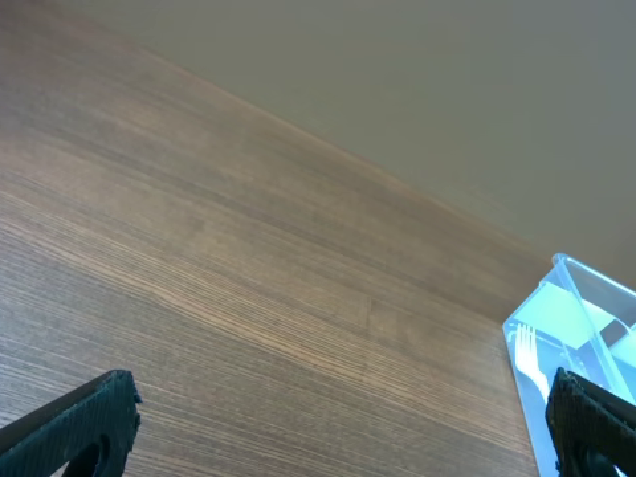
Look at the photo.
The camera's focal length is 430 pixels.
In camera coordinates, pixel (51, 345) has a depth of 9.7 inches.
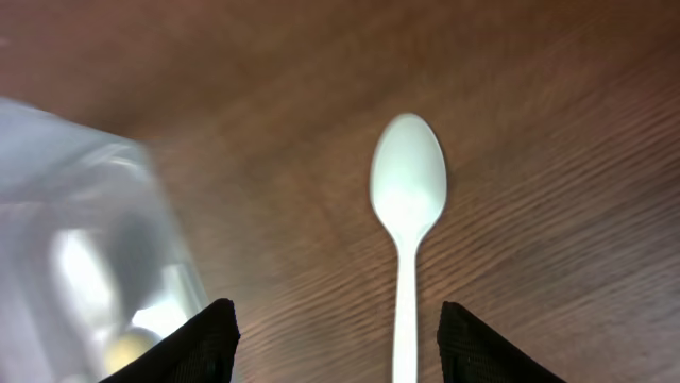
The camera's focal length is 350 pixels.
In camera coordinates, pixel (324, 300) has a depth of 6.9 inches.
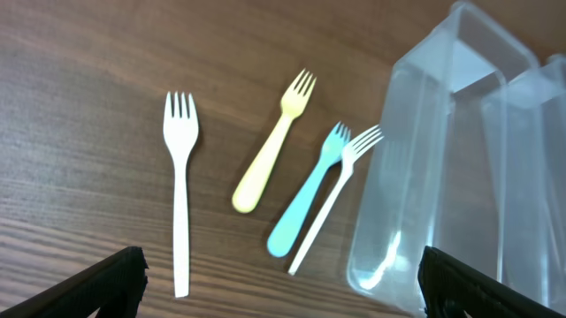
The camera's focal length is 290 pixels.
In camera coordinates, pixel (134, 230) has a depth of 8.5 inches.
